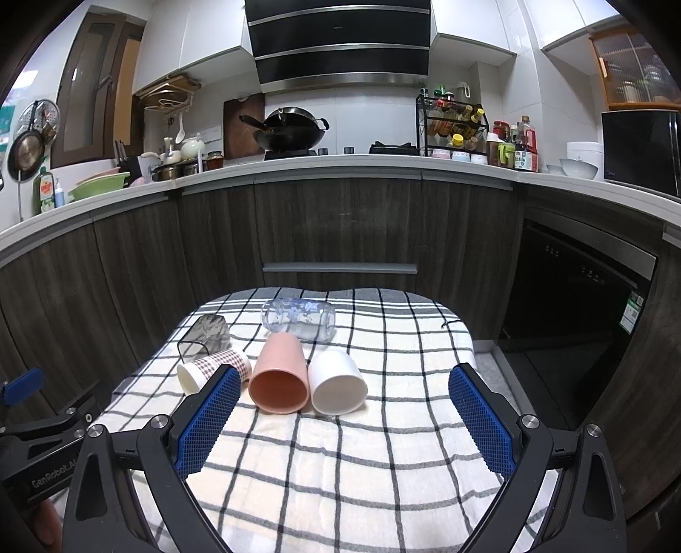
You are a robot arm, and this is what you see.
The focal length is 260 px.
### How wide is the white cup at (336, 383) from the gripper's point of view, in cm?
6.0 cm

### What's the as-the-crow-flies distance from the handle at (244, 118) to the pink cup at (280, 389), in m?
0.906 m

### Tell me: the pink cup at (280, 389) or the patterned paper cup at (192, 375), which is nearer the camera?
The patterned paper cup

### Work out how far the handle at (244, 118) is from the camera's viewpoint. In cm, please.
73.7 cm

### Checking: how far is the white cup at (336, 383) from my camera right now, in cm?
28.3 cm

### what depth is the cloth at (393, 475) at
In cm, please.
22.0 cm

